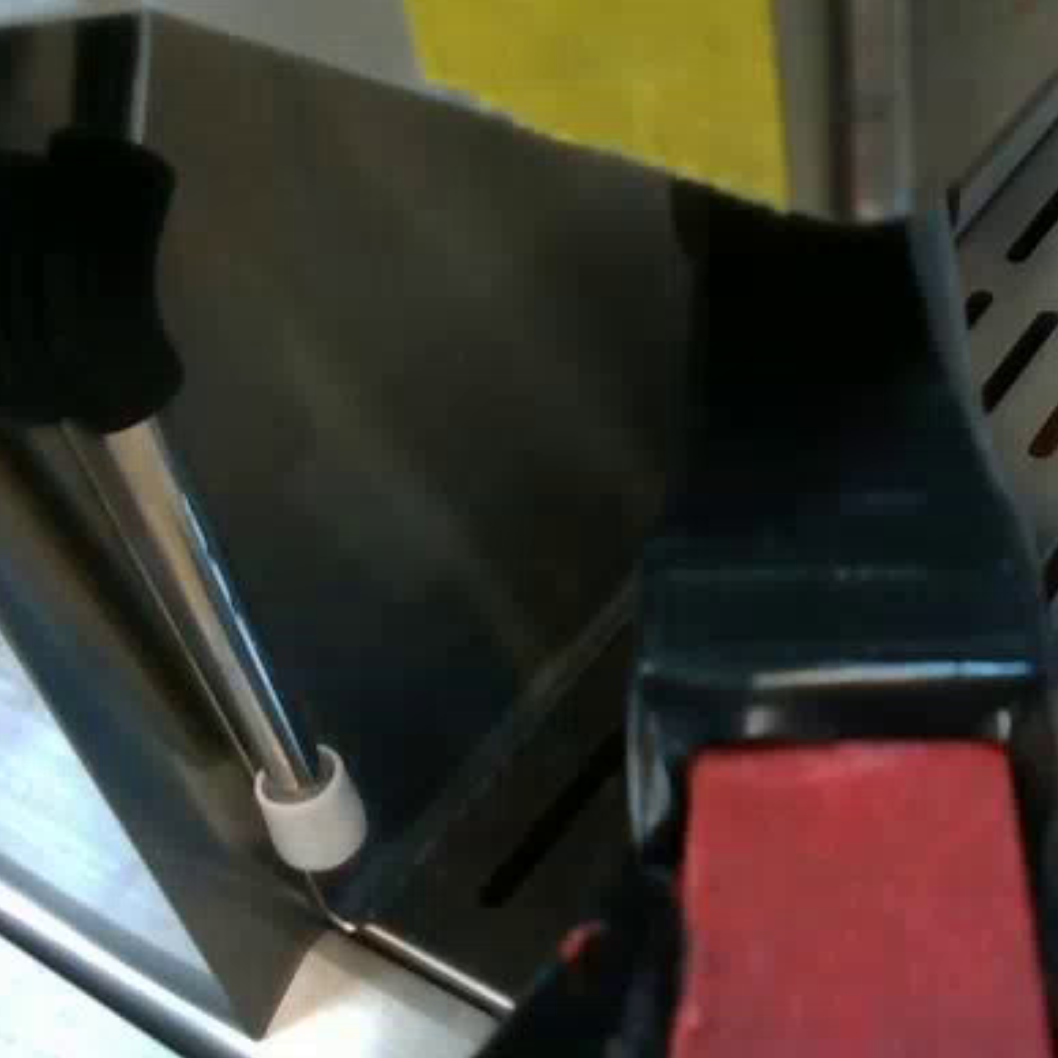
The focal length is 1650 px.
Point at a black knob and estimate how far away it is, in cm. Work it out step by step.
Position in the image: (31, 274)
Edge pixels: (33, 155), (45, 425)
Span in the image = √((45 - 33)² + (425 - 155)²) = 270 px
Real span ≈ 2.6 cm
Depth = focal length · real span / span in the image = 1650 · 2.6 / 270 = 15.9 cm
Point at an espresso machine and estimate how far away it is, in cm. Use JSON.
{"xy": [426, 424], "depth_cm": 23.5}
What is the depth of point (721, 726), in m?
0.098
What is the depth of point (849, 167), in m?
0.087
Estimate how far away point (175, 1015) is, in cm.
25.4
